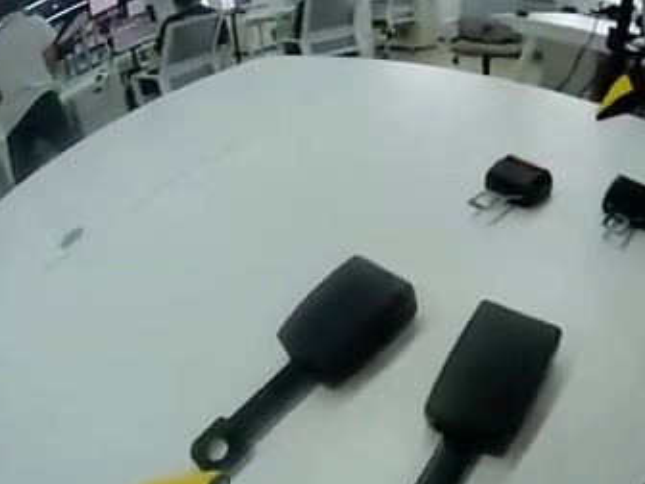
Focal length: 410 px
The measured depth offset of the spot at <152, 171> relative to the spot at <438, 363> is 27 cm.
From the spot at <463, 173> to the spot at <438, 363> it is 21 cm.
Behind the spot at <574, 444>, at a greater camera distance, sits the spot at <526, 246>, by 12 cm.
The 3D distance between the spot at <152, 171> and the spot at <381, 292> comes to 37 cm.
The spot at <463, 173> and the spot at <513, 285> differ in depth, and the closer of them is the spot at <513, 285>.
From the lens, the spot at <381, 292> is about 22 cm away.
